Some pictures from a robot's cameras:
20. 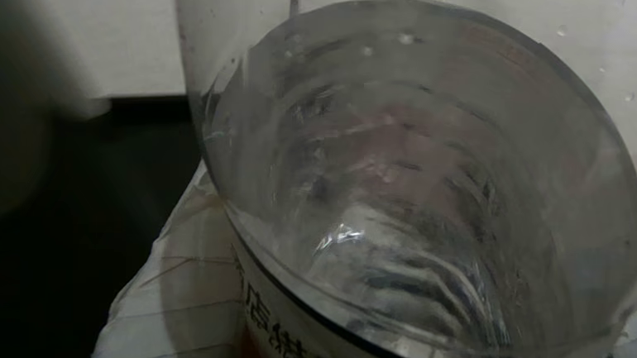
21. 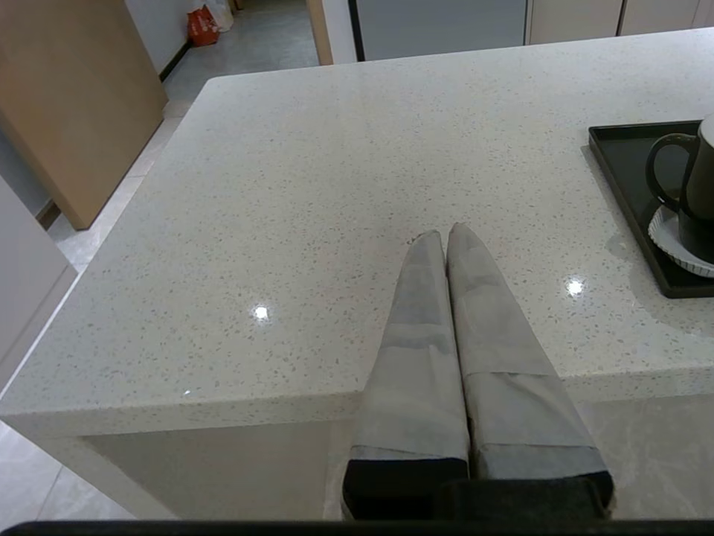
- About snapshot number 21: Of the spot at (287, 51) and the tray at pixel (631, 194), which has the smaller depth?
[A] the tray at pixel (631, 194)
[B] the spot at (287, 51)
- [A]
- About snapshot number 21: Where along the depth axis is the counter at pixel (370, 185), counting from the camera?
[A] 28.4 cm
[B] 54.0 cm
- [B]
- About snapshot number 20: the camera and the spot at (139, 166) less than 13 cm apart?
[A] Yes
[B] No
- [B]
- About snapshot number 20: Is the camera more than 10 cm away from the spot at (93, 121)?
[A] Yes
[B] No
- [A]
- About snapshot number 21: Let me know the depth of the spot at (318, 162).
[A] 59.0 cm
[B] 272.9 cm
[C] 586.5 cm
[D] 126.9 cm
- [A]
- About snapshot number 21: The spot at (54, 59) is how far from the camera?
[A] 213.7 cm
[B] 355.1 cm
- [A]
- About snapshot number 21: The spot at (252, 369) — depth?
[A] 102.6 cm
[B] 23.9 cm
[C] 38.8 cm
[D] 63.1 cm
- [C]
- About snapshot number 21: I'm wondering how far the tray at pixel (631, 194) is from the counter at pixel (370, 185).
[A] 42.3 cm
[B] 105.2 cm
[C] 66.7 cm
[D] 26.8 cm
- [D]
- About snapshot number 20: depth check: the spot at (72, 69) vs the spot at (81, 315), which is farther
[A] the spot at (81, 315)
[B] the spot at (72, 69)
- [B]
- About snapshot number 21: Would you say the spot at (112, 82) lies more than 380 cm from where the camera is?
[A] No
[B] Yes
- [A]
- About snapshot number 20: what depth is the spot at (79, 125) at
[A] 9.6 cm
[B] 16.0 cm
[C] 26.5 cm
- [C]
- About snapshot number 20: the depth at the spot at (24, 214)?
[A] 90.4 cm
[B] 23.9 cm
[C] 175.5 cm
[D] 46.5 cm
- [B]
